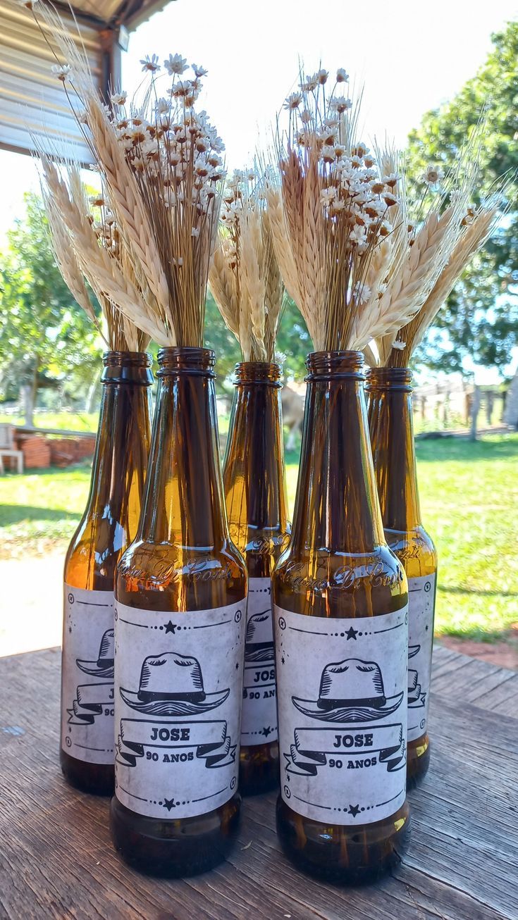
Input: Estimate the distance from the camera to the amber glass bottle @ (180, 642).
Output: 0.379 meters.
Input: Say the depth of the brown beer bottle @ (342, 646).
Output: 0.375 meters.
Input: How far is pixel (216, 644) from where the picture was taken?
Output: 0.386 meters.
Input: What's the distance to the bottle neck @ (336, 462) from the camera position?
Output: 0.392 meters.
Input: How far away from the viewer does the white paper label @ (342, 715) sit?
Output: 0.378 meters.
